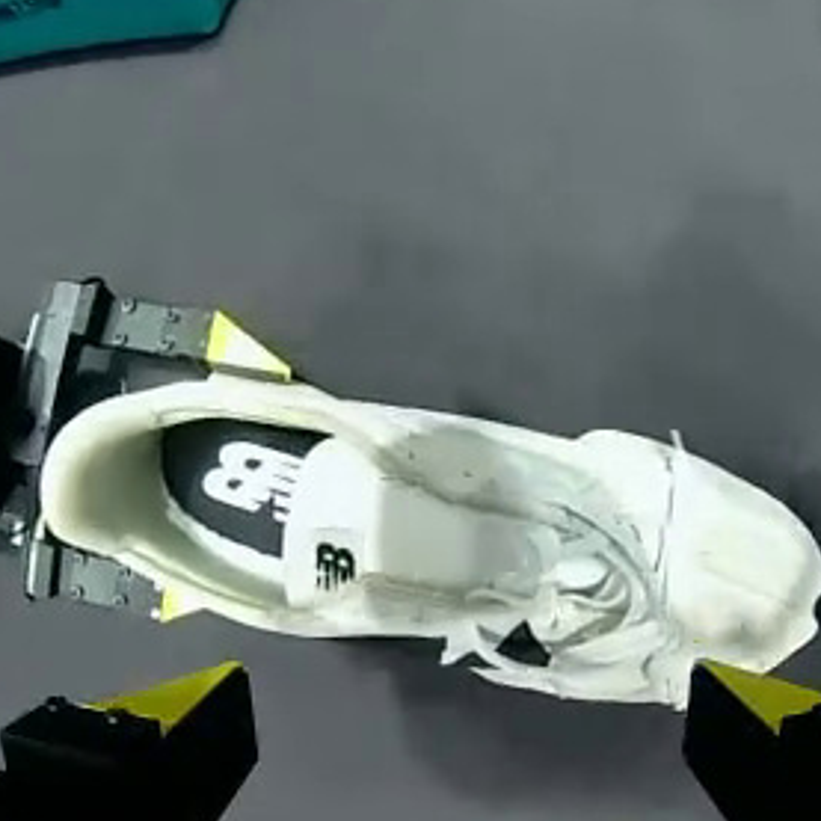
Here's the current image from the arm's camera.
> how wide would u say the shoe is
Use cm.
I'd put it at 6.9 cm.
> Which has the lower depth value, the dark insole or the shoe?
The shoe, by the look of it.
